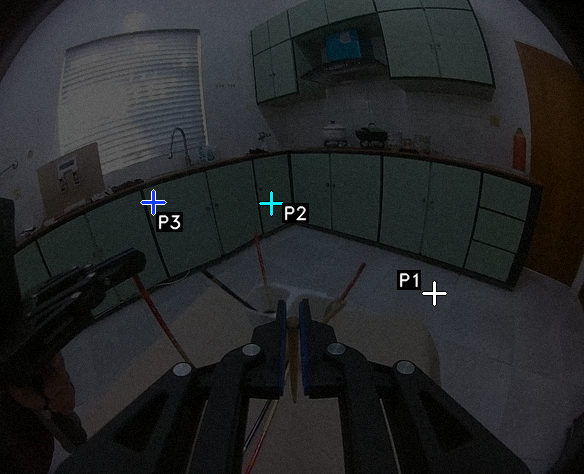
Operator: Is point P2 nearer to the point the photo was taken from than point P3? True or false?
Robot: false
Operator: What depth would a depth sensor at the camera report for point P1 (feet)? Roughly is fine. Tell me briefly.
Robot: Approximately 4 ft.
